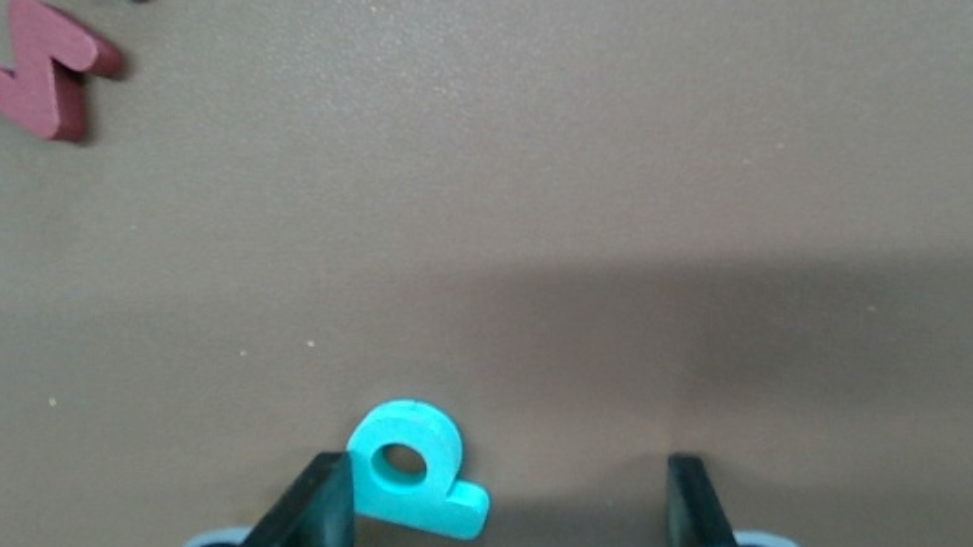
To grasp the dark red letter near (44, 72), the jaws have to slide left.
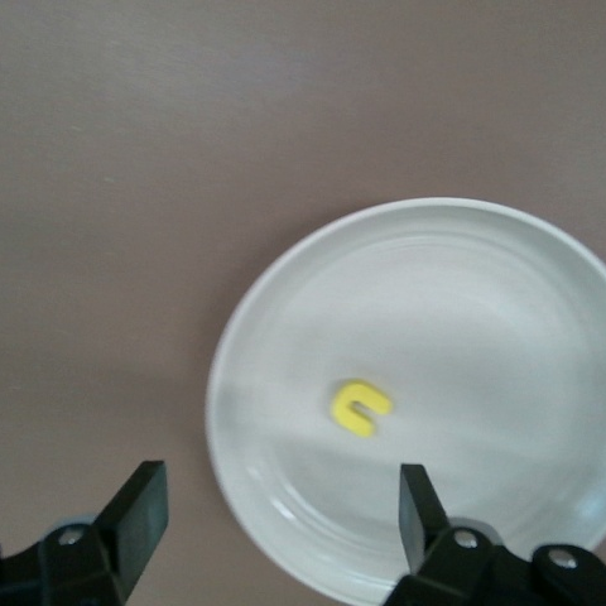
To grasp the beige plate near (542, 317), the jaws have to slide right.
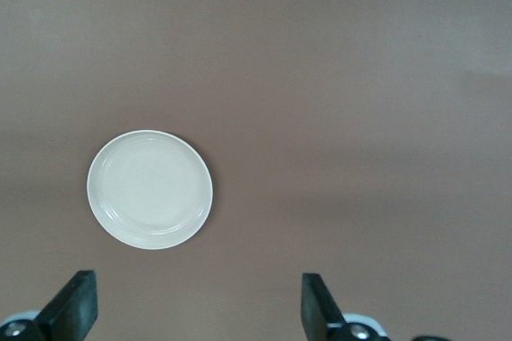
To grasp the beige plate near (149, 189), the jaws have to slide left.
